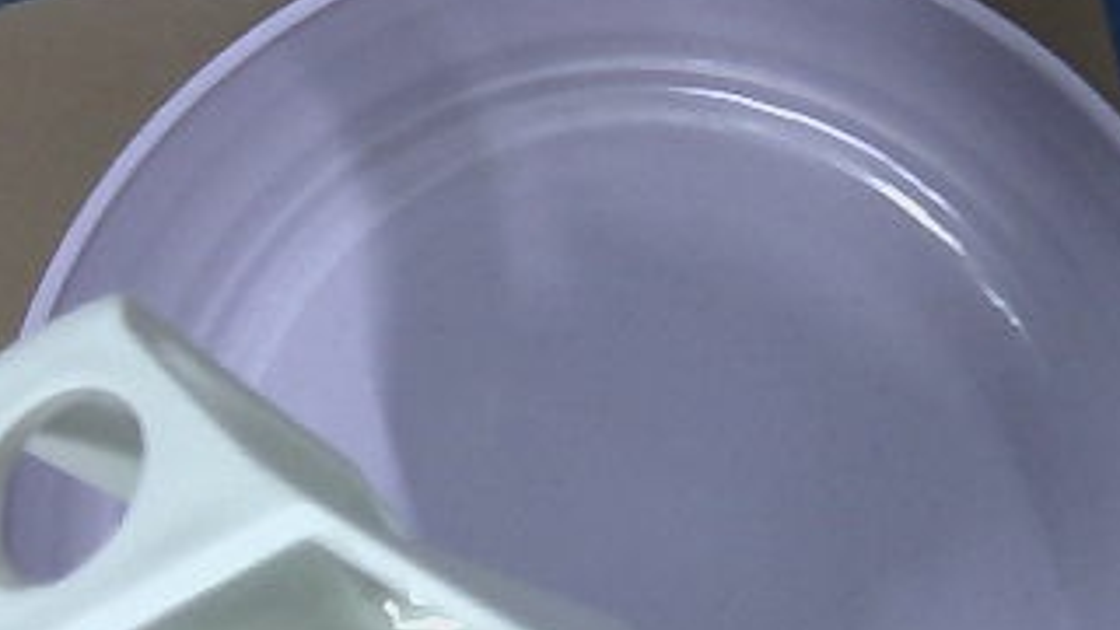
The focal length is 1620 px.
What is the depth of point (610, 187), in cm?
26.0
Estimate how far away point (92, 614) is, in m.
0.135
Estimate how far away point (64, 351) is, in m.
0.157
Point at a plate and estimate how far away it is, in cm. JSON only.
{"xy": [715, 274], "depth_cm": 26.0}
